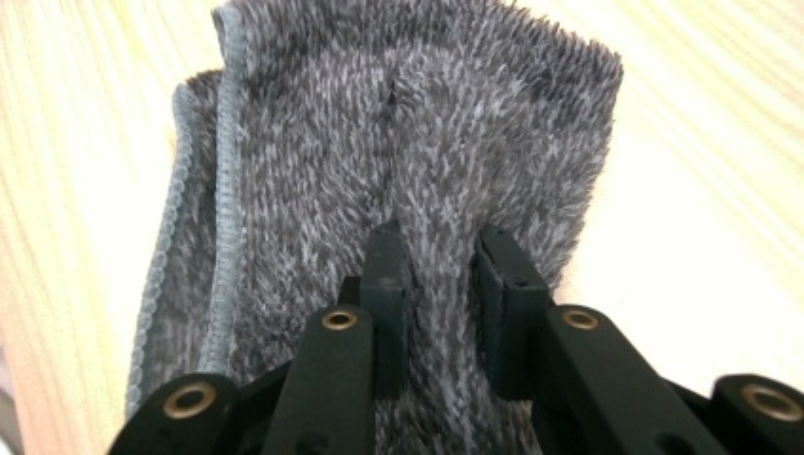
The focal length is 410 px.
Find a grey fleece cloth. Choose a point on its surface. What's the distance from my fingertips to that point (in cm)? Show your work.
Where the fingertips would meet: pixel (433, 251), depth ≈ 11.2 cm
Grey fleece cloth: pixel (414, 112), depth ≈ 12.0 cm
Ahead = object depth − fingertip depth = 12.0 − 11.2 = 0.8 cm
Right of the fingertips ≈ -0.5 cm
Down from the fingertips ≈ -4.0 cm
Straight-line distance = √(ahead² + right² + down²) = √(0.8² + (-0.5)² + (-4.0)²) = 4.1 cm
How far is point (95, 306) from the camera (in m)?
0.125
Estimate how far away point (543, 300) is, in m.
0.075
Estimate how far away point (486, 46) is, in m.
0.142
